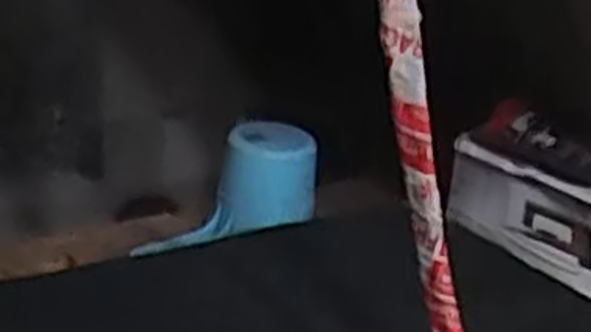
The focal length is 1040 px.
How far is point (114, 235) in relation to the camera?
54.99 inches

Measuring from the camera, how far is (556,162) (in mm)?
1188

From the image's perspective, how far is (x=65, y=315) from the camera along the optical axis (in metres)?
0.942

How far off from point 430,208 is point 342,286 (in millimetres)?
410

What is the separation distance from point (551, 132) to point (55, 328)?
2.082ft

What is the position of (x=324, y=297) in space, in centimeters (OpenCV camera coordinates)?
(3.4, 15.3, 121.0)

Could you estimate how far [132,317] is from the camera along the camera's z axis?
0.983 m

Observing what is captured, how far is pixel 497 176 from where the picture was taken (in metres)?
1.294

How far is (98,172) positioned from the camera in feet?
5.665

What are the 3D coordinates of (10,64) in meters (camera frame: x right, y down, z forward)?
(-0.427, -0.152, 1.554)

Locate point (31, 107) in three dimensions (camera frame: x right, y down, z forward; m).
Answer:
(-0.412, -0.091, 1.623)

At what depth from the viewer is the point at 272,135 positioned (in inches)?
52.69

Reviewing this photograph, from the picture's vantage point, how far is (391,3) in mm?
785

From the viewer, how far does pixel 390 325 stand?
1.194 metres
